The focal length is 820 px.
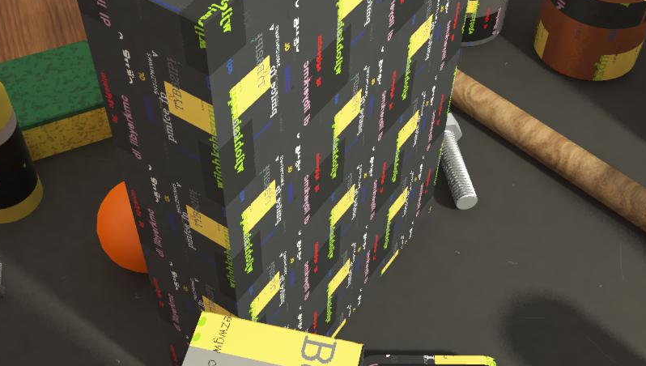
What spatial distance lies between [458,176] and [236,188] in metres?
0.297

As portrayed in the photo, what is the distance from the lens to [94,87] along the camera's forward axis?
1.963 feet

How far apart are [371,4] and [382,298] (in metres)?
0.246

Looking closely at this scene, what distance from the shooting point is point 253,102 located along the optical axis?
0.934 feet

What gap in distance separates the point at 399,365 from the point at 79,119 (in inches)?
11.48

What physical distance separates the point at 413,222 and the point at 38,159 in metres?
0.278

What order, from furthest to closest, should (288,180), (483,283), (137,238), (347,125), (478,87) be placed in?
(478,87), (483,283), (137,238), (347,125), (288,180)

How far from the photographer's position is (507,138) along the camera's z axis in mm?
610

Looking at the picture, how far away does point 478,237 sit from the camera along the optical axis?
0.562m

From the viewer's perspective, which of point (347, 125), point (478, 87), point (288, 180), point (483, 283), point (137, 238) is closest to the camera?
point (288, 180)

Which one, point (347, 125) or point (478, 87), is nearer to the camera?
point (347, 125)

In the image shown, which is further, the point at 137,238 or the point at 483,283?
the point at 483,283

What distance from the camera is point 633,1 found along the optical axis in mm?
601

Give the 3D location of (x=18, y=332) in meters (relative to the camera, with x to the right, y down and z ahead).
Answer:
(-0.190, 0.093, 0.508)

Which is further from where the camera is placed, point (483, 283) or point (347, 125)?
point (483, 283)

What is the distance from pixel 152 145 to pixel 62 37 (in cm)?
174.2

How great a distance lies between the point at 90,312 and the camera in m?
0.518

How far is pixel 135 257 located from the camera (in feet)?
1.654

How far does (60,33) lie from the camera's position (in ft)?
6.342

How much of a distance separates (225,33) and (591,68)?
18.48 inches

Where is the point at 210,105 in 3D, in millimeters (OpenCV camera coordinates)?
(-36, -25, 263)

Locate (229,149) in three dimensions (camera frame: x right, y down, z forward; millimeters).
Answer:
(-33, -12, 285)

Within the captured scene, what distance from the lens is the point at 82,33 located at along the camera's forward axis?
1.934 metres
